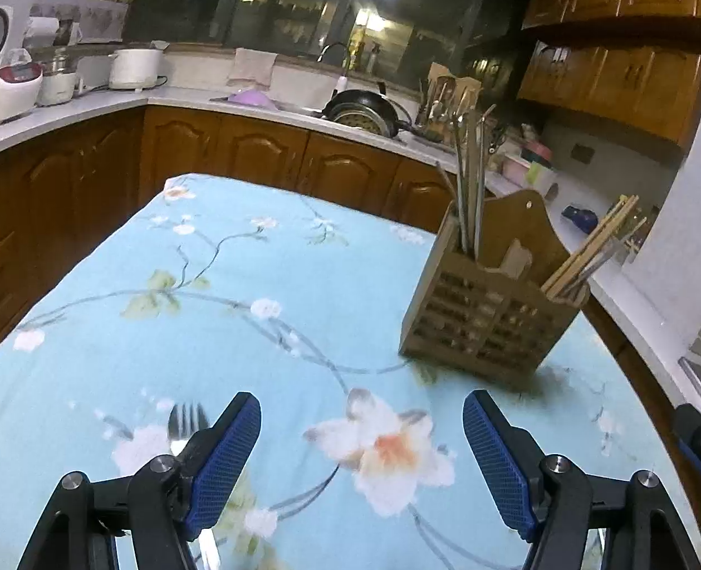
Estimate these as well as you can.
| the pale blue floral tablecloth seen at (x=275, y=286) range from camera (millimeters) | 353 |
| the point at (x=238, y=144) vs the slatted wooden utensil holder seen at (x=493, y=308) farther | point at (x=238, y=144) |
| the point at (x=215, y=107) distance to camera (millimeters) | 1105 |
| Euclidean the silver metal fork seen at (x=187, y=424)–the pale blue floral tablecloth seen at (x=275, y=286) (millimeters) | 183 |
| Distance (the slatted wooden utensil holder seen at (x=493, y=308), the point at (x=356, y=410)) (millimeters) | 146 |
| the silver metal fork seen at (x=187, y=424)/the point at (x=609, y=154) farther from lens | point at (x=609, y=154) |
